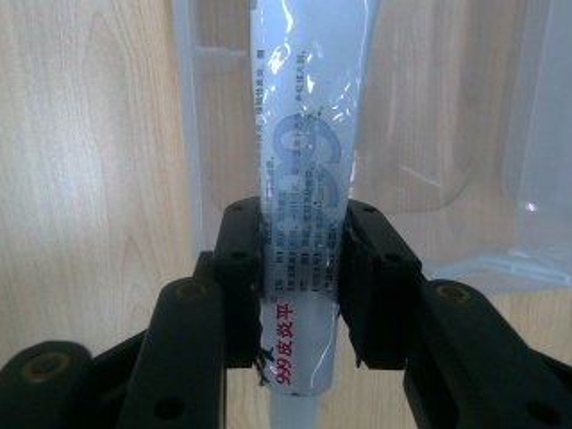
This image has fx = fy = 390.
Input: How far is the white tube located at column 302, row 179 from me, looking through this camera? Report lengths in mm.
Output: 86
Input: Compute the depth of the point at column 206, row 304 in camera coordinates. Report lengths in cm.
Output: 6.8
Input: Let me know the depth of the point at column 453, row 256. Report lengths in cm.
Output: 28.7
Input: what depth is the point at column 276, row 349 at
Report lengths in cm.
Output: 9.8
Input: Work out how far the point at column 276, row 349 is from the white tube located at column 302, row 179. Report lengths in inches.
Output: 1.7
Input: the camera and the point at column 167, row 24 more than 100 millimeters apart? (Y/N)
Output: Y
